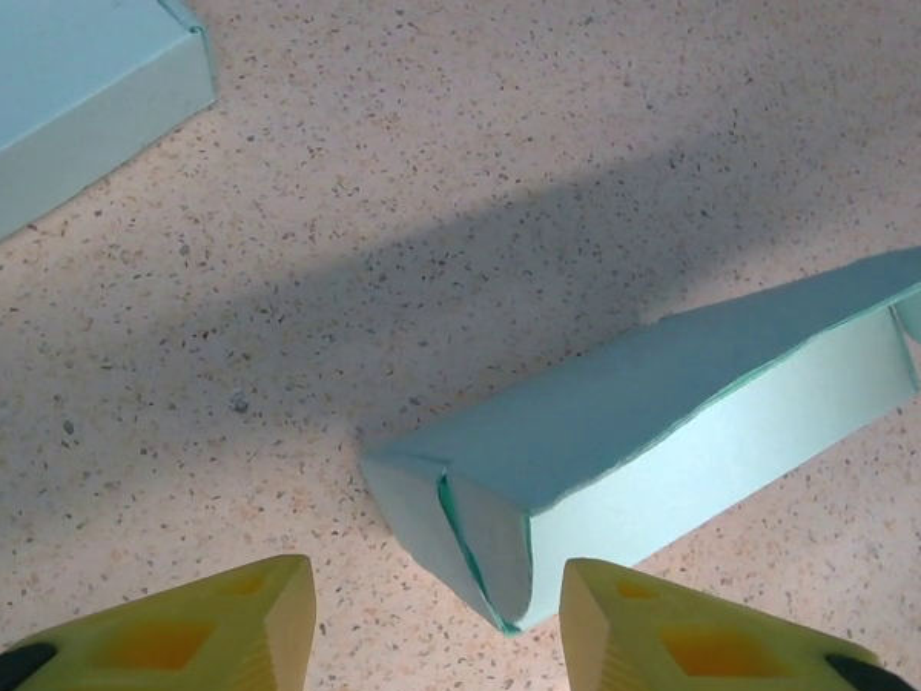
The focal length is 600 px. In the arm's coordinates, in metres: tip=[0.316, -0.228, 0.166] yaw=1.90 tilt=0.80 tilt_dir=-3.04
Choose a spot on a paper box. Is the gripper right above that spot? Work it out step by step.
Paper box: at (56, 88)
Spot straight below the gripper: (351, 564)
Gap right in the picture: about -0.121 m
Gap up in the picture: about 0.167 m
Picture right, in the arm's axes = (cos(yaw), sin(yaw)) = (cos(1.90), sin(1.90)) = (-0.323, 0.946)
Picture up, in the arm's axes = (-sin(yaw), cos(yaw)) = (-0.946, -0.323)
Move = gap right * picture right + gap up * picture up = -0.121 * (-0.323, 0.946) + 0.167 * (-0.946, -0.323) = (-0.119, -0.168) m
Target = tip + move = (0.316, -0.228) + (-0.119, -0.168) = (0.197, -0.396) m
Length of the move = sqrt((-0.119)^2 + (-0.168)^2) = 0.206 m
Lined up (within 0.02 m)? 0.206 >= 0.02, so no
